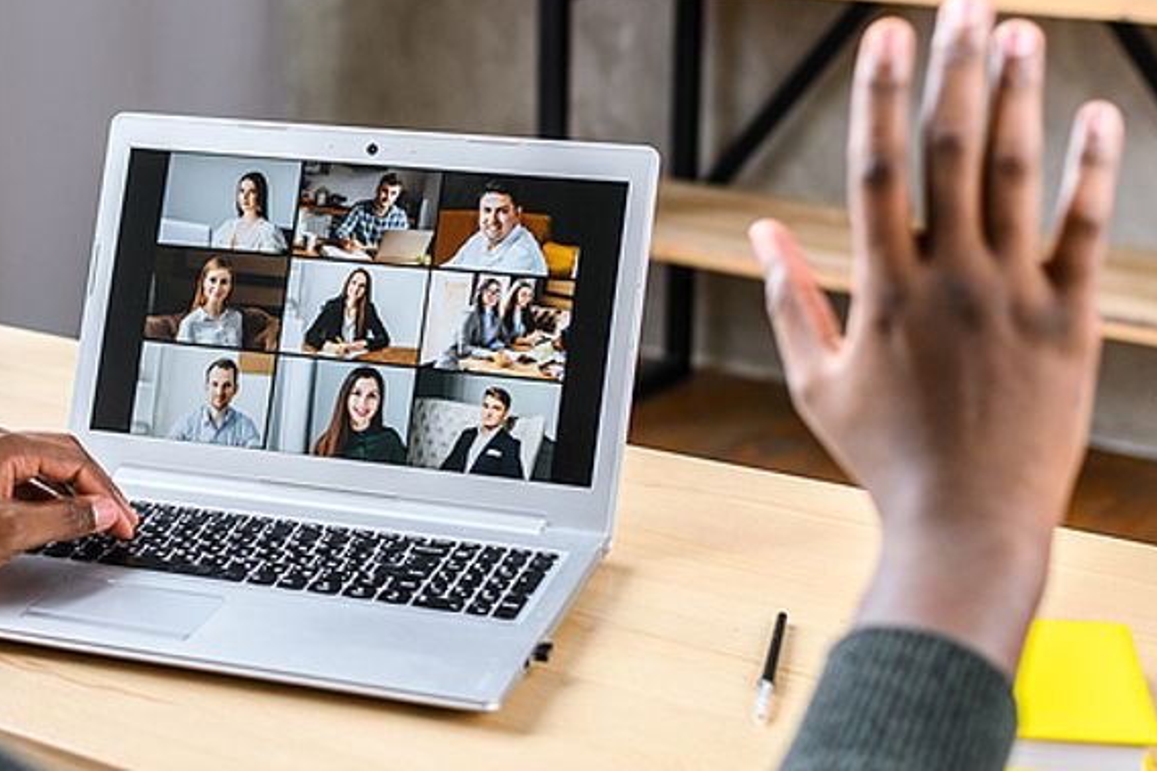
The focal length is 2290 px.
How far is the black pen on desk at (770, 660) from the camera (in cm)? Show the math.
Edge pixels: (780, 610), (760, 722)
True size ≈ 5.8 cm
Size in the image = √((780 − 760)² + (722 − 610)²) = 114 px
Distance = focal length × true size ÷ size in the image = 2290 × 5.8 ÷ 114 = 116.5 cm
